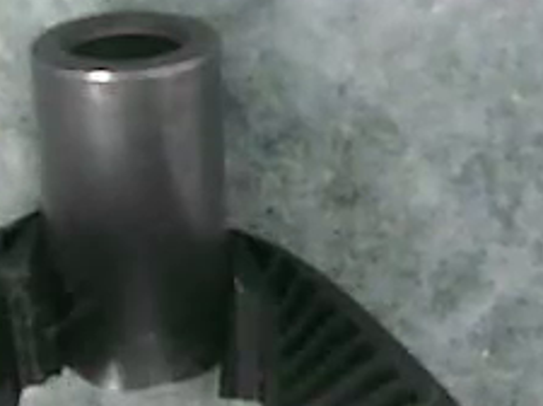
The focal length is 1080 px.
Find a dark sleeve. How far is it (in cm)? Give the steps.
Pixel: (129, 192)
Edge pixels: (123, 13), (145, 387)
Size in pixels = √((145 − 123)² + (387 − 13)²) = 375 px
True size ≈ 3.8 cm
Distance = focal length × true size ÷ size in pixels = 1080 × 3.8 ÷ 375 = 10.9 cm
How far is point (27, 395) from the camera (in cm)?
12.5
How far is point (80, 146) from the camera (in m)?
0.102
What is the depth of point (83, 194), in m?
0.104
